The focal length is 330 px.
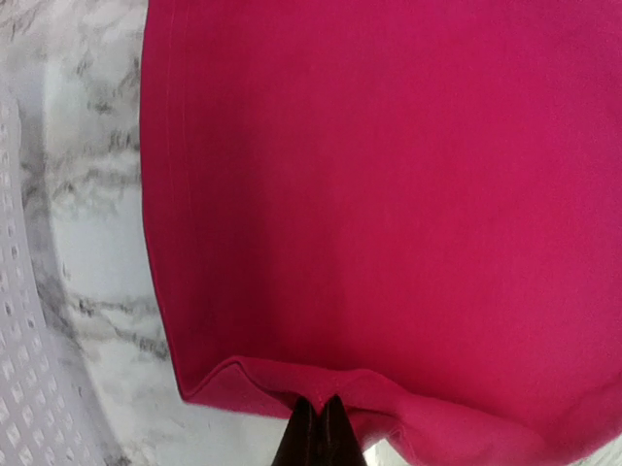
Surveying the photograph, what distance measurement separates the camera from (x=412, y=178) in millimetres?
141

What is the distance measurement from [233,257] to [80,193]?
81 mm

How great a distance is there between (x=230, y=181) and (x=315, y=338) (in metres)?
0.076

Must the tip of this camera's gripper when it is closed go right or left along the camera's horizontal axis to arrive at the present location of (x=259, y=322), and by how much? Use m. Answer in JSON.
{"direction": "left", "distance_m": 0.025}

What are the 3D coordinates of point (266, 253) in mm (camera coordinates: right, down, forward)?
(-21, 6, 134)

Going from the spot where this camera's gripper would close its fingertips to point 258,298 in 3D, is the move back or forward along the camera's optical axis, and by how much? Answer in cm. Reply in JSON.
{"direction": "forward", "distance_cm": 4.2}

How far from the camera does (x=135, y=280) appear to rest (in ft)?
0.426

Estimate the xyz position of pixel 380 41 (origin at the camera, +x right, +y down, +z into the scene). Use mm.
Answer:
(29, -89, 128)

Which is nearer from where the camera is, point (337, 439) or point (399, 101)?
point (337, 439)

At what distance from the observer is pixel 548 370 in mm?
158

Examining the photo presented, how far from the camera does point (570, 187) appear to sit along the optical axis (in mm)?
154

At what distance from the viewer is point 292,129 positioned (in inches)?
5.15

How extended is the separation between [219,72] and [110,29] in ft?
0.219

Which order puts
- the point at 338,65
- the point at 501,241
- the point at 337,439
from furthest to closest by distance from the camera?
the point at 501,241 > the point at 338,65 > the point at 337,439

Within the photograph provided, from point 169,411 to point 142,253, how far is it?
0.262 feet

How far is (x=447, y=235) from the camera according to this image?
0.480 ft

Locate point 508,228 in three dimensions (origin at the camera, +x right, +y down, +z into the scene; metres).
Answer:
(0.101, -0.006, 0.152)

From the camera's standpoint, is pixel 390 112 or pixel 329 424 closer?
pixel 329 424

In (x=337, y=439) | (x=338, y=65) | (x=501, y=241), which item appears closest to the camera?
(x=337, y=439)

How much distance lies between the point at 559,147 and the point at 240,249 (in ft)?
0.597

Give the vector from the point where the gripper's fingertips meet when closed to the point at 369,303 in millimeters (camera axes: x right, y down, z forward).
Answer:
(22, -25, 50)

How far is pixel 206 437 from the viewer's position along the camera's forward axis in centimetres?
14.0

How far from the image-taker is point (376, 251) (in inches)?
5.57

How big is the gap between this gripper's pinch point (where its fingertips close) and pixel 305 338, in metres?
0.047

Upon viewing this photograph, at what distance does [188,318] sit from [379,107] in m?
0.124

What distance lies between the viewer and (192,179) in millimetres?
129

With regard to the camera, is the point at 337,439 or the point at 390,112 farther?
the point at 390,112
